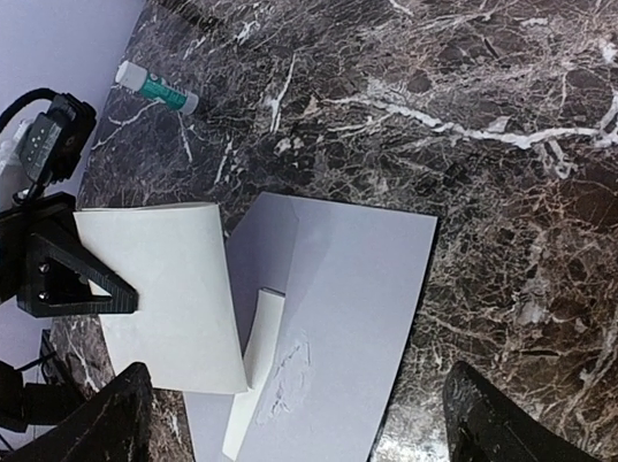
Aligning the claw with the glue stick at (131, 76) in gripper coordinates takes 16 centimetres to the left and 3 centimetres up.
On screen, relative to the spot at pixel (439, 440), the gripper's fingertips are higher.
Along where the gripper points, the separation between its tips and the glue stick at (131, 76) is 29 centimetres.
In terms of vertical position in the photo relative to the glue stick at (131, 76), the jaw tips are further down.
